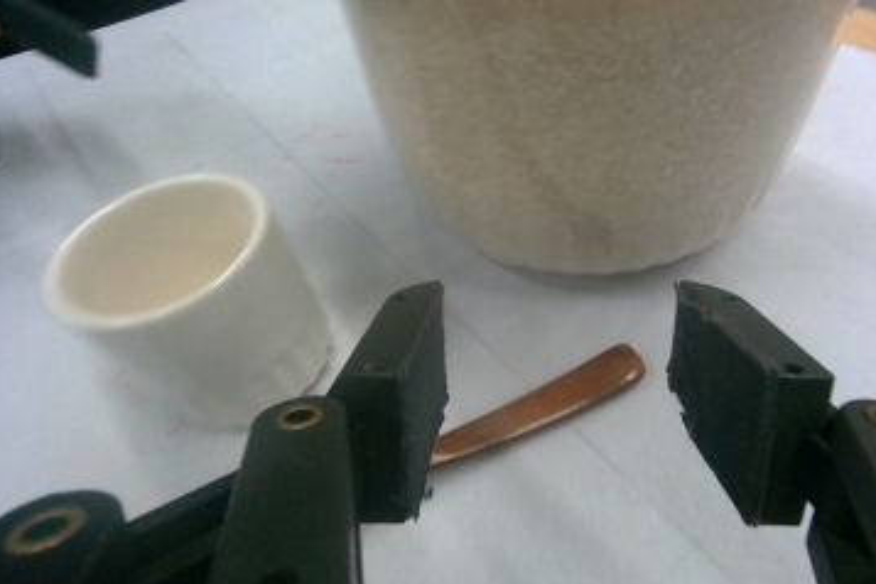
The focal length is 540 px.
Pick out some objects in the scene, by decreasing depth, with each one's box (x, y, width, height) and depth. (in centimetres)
- small white ceramic cup: [44, 174, 285, 253], 19.7 cm
- brown wooden utensil: [432, 344, 213, 125], 18.9 cm
- large beige ceramic pot: [344, 0, 507, 275], 15.1 cm

